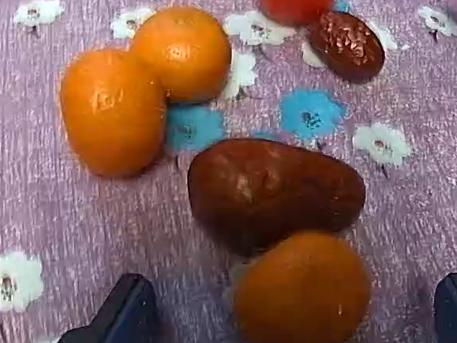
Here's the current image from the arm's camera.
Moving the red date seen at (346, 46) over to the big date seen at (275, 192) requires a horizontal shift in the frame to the left.
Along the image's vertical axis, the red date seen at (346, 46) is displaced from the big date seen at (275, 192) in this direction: up.
